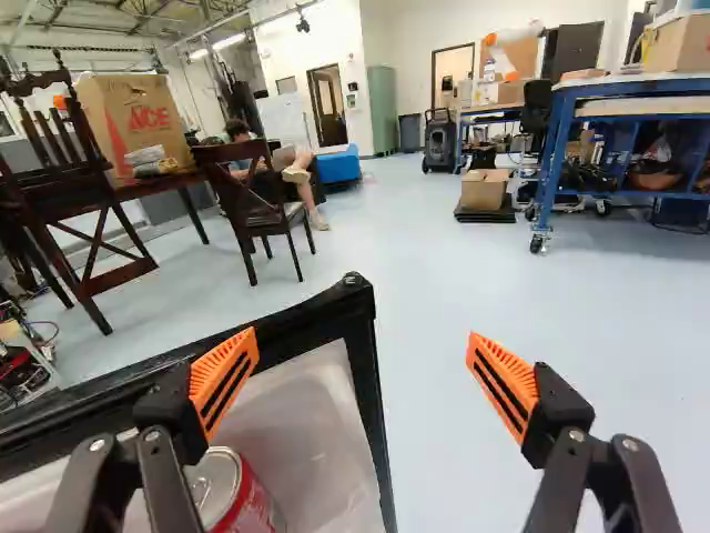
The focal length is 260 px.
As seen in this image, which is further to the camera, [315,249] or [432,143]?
[432,143]

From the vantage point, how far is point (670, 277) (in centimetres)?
145.4

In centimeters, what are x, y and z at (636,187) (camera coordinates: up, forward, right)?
(57.3, 161.7, 169.3)

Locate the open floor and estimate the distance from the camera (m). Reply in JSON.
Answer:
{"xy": [444, 278], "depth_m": 1.685}

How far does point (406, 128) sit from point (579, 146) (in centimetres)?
439.9

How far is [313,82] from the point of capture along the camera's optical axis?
5.91 m

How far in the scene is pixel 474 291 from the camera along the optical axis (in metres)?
1.54

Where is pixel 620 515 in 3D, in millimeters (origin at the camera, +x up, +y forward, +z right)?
(-82, 87, 88)

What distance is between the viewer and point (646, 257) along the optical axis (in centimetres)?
165.4

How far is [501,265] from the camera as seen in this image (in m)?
1.74

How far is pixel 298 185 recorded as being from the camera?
2.65 m

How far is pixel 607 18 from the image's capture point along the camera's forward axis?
437.8 centimetres

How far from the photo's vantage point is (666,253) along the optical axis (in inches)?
65.34

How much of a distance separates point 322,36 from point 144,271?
6.30 metres

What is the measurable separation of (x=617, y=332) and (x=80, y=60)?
28.140ft

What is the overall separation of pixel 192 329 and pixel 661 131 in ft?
10.53

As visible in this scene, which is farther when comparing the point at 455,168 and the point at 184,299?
the point at 455,168

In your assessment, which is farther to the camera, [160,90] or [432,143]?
[432,143]
